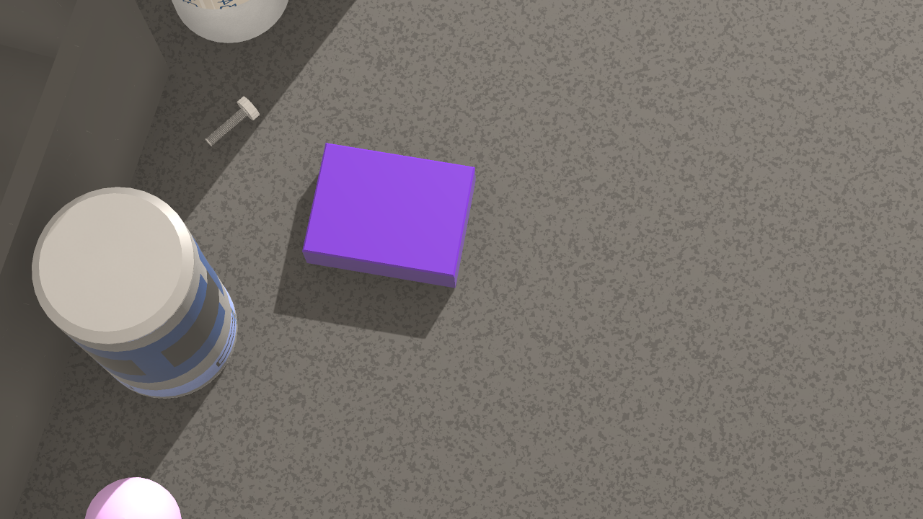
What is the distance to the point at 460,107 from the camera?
798 millimetres

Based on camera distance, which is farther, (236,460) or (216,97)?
(216,97)

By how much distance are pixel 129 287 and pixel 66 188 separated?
0.079 meters

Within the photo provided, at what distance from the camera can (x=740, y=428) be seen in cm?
75.1

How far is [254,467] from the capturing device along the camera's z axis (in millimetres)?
751

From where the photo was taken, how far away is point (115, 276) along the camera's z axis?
651 mm

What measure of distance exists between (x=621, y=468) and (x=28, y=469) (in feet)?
0.900

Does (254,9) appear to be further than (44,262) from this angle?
Yes

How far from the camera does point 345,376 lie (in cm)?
76.2

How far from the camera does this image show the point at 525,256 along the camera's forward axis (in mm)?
777

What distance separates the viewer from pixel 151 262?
0.652m

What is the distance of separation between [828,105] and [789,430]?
163mm

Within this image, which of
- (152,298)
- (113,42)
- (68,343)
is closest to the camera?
(152,298)

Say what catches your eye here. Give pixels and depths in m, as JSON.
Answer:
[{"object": "bolt", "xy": [234, 120], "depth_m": 0.791}, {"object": "can", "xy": [135, 292], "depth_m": 0.649}]

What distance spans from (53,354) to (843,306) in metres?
0.369

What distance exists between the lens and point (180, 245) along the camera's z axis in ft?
2.146

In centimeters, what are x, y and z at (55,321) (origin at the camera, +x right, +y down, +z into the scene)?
(-16.3, 2.5, 65.0)

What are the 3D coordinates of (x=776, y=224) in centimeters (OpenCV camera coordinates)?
(15.1, -1.7, 77.8)
